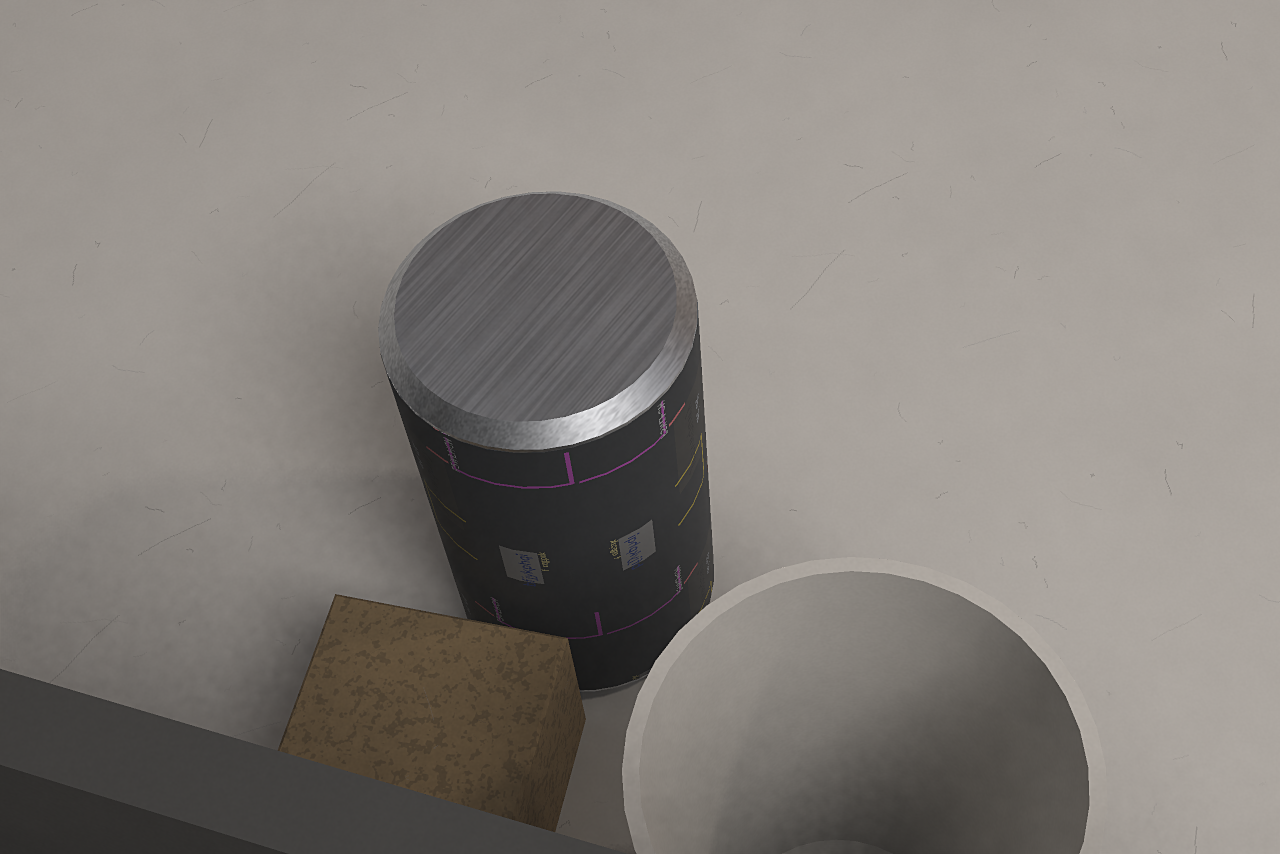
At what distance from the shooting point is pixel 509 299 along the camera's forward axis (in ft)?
1.164

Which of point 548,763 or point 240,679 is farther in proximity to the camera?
point 240,679

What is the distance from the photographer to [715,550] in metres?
0.459

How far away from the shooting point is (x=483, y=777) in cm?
37.8

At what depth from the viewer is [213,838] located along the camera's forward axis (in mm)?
196

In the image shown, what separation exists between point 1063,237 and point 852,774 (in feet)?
0.645

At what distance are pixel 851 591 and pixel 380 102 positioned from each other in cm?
29.0

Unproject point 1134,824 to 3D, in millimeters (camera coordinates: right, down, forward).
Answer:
(117, 94, 411)

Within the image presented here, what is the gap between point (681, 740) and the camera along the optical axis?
0.334 m

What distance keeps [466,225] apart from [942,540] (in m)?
0.164

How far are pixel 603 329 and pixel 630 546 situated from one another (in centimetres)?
5.6

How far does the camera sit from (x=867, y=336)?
493 millimetres

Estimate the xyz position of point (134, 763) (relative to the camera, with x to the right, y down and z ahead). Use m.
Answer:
(-0.058, 0.038, 0.198)

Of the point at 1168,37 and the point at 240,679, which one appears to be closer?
the point at 240,679

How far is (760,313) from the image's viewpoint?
0.500m

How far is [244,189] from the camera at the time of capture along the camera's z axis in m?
0.539
